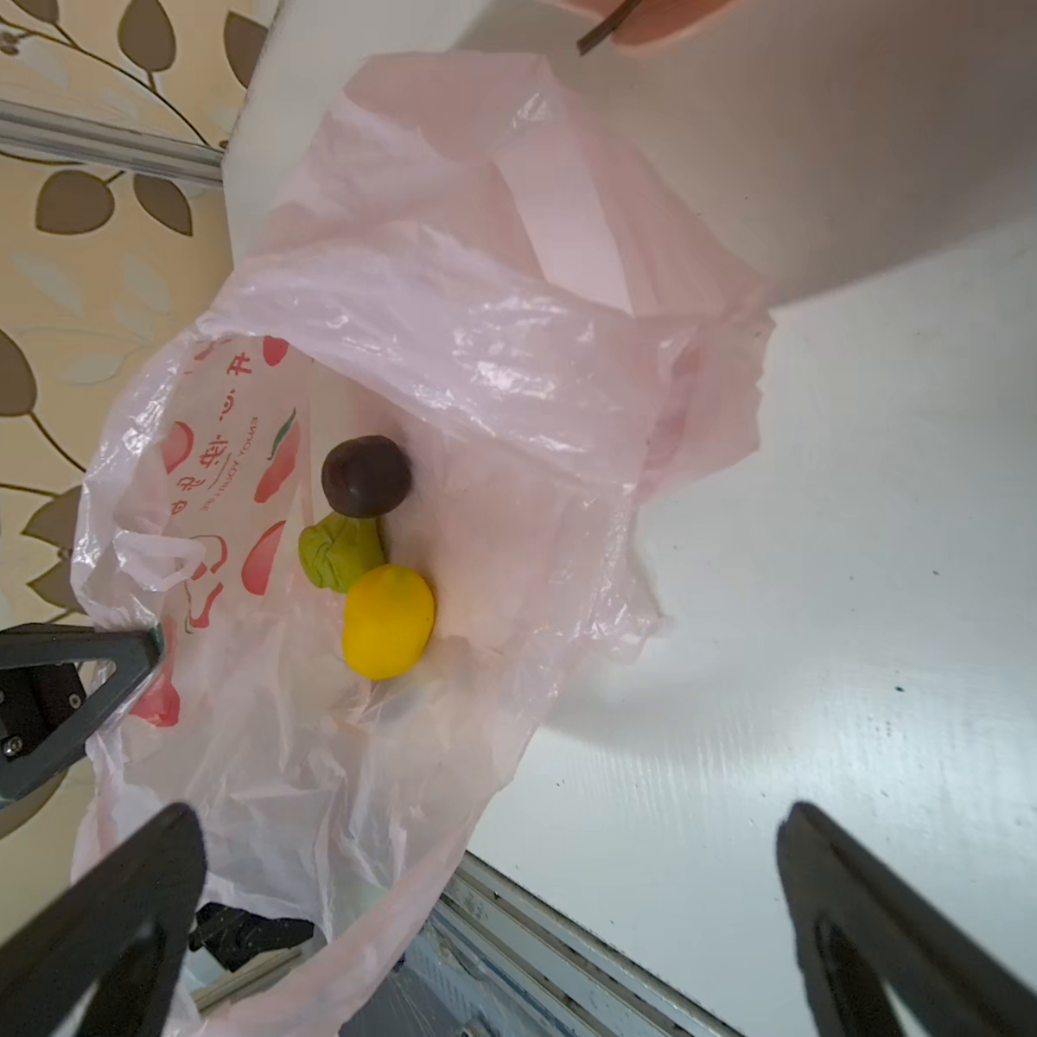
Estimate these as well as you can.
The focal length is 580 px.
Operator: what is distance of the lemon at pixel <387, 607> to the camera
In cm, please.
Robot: Around 40 cm.
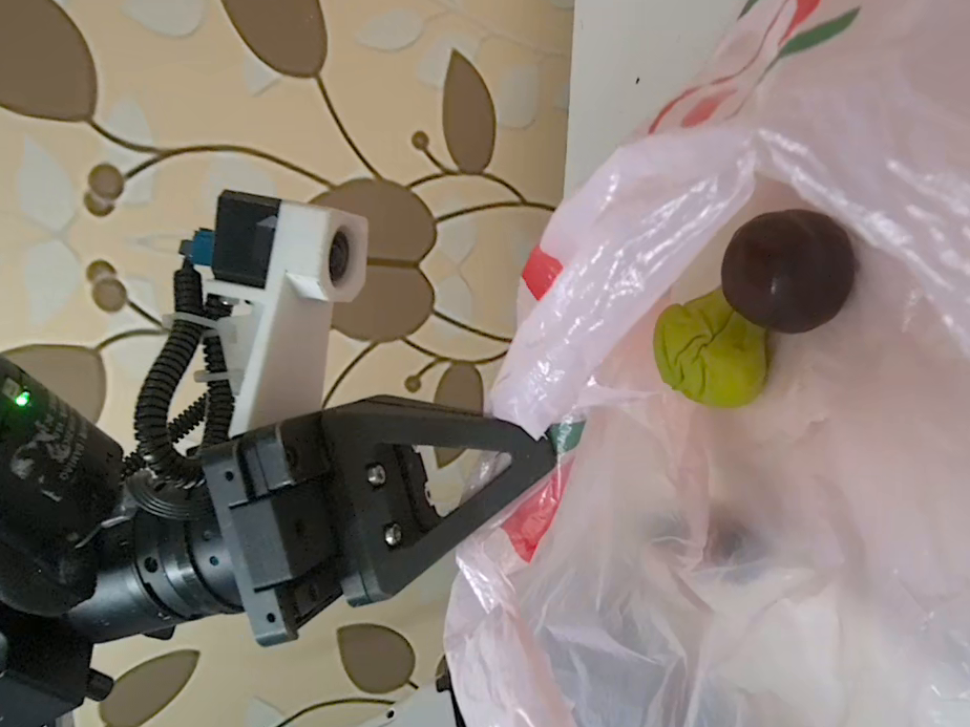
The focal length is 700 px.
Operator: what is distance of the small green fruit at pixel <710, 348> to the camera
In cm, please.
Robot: Around 39 cm.
